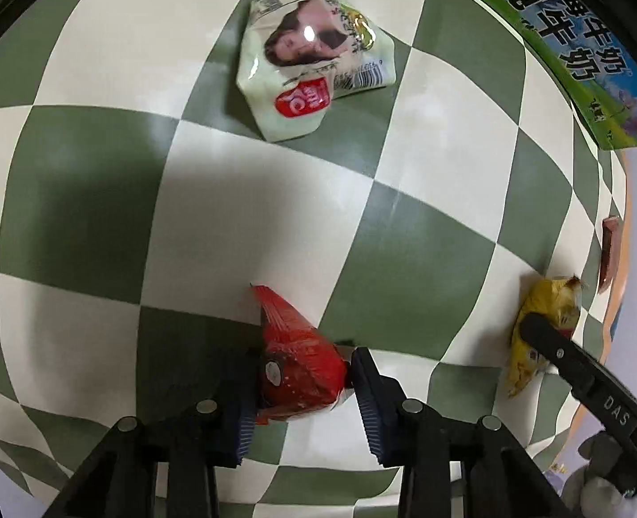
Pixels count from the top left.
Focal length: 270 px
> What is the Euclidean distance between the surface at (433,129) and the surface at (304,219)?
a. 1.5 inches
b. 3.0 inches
b. 3.0 inches
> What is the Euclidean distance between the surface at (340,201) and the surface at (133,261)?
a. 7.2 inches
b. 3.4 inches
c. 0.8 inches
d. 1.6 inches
b. 3.4 inches
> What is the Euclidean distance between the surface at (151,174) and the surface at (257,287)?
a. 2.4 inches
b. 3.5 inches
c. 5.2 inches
a. 2.4 inches
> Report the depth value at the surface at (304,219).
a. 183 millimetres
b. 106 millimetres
b. 106 millimetres
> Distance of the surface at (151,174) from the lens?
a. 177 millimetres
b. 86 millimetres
b. 86 millimetres
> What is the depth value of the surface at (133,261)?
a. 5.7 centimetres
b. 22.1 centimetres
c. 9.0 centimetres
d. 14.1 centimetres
c. 9.0 centimetres
